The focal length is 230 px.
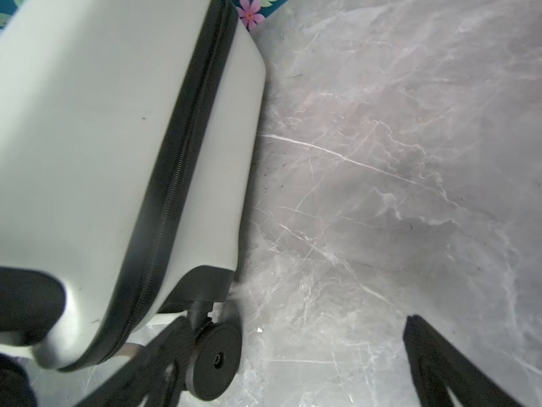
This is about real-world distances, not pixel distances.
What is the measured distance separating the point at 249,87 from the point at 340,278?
0.739 ft

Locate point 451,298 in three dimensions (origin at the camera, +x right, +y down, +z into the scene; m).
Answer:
(0.131, 0.064, 0.153)

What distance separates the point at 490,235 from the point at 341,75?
222 millimetres

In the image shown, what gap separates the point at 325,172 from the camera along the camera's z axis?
0.806 feet

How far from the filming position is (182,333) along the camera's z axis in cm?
9.0

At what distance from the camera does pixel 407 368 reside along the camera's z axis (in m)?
0.16

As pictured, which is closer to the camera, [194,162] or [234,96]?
[194,162]

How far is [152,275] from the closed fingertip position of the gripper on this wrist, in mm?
114

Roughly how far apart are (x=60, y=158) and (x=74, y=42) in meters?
0.07

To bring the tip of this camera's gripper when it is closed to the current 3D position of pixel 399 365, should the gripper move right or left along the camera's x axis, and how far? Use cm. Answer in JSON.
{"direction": "right", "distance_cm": 8.5}

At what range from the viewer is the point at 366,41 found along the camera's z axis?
265 mm

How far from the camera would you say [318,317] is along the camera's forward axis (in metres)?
0.21

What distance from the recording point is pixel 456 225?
16.2 centimetres

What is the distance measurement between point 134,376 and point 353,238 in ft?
0.59

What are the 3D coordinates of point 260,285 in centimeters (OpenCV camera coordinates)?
(-0.9, 8.4, 25.3)

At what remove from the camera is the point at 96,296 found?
14.7cm

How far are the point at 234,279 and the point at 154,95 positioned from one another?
19.3 cm

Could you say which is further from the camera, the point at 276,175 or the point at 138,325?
the point at 276,175

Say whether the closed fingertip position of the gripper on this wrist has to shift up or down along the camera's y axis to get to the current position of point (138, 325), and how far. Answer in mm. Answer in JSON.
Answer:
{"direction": "down", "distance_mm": 31}

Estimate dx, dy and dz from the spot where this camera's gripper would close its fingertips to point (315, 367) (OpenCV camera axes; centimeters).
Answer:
(3.0, 8.4, 10.1)

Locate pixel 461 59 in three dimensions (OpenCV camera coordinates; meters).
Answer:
(0.179, -0.127, 0.192)

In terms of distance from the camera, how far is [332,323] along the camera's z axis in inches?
7.78

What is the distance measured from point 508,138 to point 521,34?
0.09 metres

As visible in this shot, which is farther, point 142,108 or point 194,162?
point 194,162

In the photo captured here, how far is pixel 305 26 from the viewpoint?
1.123 ft
